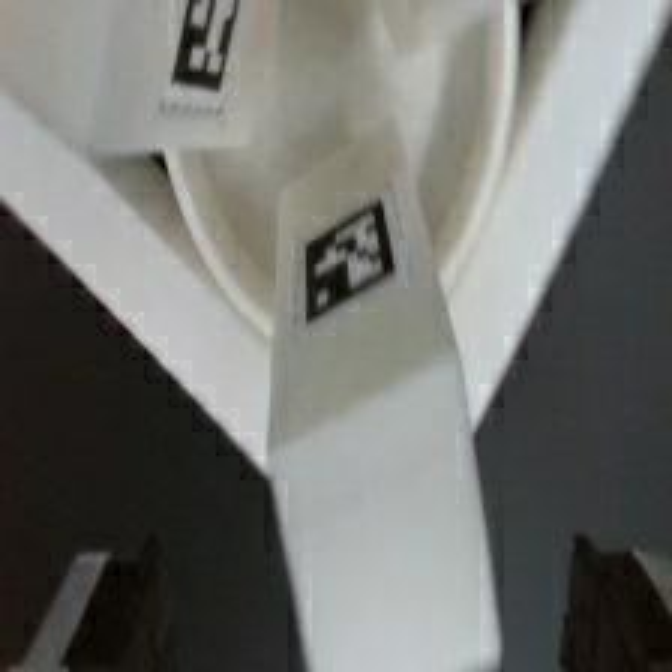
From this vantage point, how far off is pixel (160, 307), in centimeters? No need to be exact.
15 centimeters
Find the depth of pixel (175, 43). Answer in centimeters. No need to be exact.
9 centimeters
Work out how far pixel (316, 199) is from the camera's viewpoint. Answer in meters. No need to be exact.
0.13 meters
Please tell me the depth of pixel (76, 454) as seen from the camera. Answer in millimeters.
189 millimeters
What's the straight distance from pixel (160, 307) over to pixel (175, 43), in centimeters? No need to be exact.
7 centimeters
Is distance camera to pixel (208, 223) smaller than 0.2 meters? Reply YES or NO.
YES
